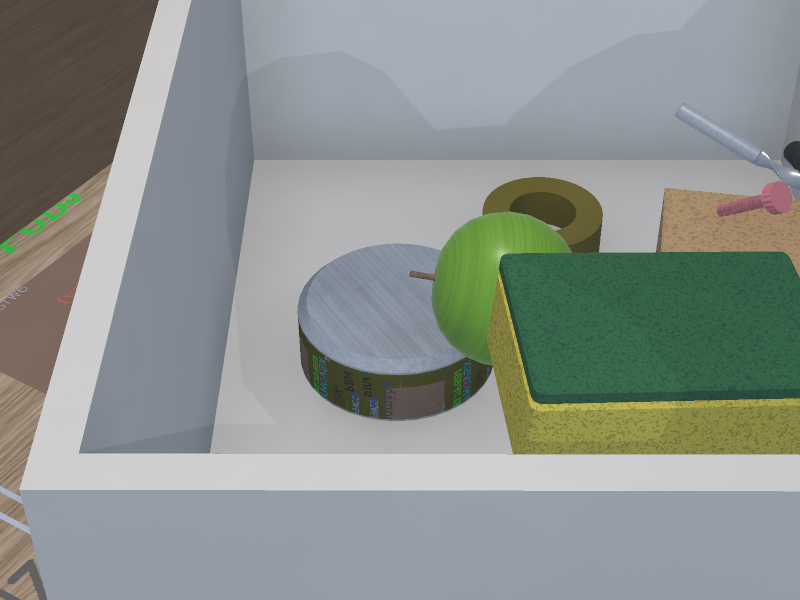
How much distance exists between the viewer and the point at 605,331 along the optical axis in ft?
1.432

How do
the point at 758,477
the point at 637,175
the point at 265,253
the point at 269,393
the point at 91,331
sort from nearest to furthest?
1. the point at 758,477
2. the point at 91,331
3. the point at 269,393
4. the point at 265,253
5. the point at 637,175

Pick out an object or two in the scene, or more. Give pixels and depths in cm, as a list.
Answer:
- bolt (769, 199): 52.4 cm

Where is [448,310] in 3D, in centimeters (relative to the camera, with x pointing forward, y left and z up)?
(55.2, -1.9, -0.4)

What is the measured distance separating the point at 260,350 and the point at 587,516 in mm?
306

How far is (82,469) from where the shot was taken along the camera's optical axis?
13.87 inches

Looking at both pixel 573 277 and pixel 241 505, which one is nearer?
pixel 241 505

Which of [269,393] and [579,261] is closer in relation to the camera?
[579,261]

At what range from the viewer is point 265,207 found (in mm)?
720

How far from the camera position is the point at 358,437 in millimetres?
595

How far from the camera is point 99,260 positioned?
16.39 inches

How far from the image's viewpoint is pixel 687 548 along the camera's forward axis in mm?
359

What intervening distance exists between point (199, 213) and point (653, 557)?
26.2 centimetres

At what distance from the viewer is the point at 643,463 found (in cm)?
35.3

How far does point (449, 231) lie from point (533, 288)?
0.257 meters

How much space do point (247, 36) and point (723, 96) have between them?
24.1 cm

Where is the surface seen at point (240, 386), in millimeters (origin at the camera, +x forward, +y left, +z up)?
(619, 69, -37)

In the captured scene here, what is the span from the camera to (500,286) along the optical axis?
1.509ft
